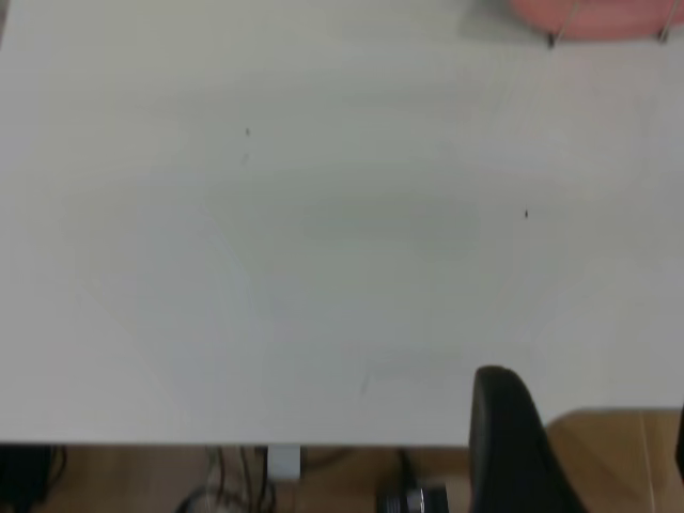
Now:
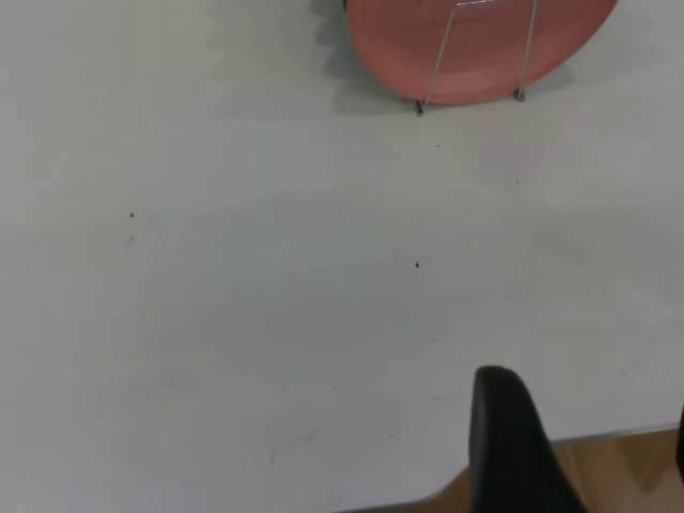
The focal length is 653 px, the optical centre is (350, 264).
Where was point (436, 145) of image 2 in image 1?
[565, 84]
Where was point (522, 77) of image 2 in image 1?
[669, 17]
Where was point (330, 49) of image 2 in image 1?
out of view
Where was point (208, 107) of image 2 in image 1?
[324, 25]
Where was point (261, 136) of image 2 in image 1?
[377, 61]
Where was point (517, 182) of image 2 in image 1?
[651, 132]
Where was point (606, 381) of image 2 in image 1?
out of view
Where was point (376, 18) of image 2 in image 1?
out of view
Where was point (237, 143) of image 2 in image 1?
[352, 68]
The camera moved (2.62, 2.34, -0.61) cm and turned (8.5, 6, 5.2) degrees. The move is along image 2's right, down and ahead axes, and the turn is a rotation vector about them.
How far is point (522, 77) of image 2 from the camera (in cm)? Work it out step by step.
Same point in image 1: (669, 17)
Lens distortion: small
Corrected for the turn = (669, 17) rotated by (-8.5, -6, -5.2) degrees = (559, 108)
Shift in x = 559 - 522 = 37 px
Pixels from centre = 559 - 350 = 209 px
Depth = (focal length * move right - pixels from centre * move ahead) / shift = (653 * 2.62 - 209 * (-0.61)) / 37 = (1710.86 - (-127.49)) / 37 = 1838.35 / 37 = 49.7 cm
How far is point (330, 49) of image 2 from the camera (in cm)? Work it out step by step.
Same point in image 1: out of view, so can't triangulate
Depth by eye ~ 54.0 cm
